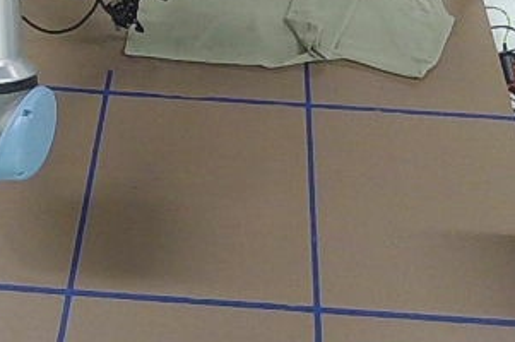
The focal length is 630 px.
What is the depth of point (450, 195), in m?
1.12
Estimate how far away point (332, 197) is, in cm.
111.9
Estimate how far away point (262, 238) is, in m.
1.08
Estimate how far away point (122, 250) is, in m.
1.06
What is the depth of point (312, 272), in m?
1.04
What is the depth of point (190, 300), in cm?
101.5
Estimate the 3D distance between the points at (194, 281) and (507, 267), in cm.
51.9
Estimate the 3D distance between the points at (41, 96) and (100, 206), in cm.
41.0
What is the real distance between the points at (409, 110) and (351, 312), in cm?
42.7
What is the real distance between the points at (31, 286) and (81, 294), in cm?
8.4
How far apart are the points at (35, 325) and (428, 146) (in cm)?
76.8
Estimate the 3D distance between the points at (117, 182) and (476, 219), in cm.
63.3
